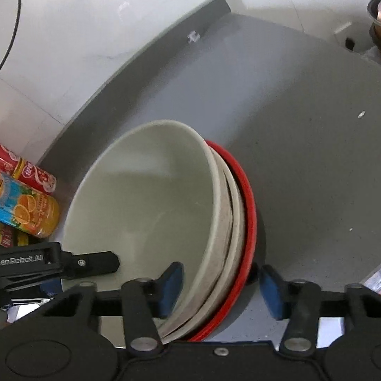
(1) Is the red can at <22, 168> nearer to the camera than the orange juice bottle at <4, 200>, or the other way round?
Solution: the orange juice bottle
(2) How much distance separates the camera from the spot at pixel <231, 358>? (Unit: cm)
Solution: 4.9 centimeters
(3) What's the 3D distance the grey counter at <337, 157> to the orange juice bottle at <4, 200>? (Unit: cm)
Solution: 47.5 centimeters
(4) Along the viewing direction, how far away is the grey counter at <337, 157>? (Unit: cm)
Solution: 20.2 centimeters
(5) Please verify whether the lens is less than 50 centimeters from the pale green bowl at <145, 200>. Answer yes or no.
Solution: yes
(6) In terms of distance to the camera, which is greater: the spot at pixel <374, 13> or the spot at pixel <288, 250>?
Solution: the spot at pixel <374, 13>
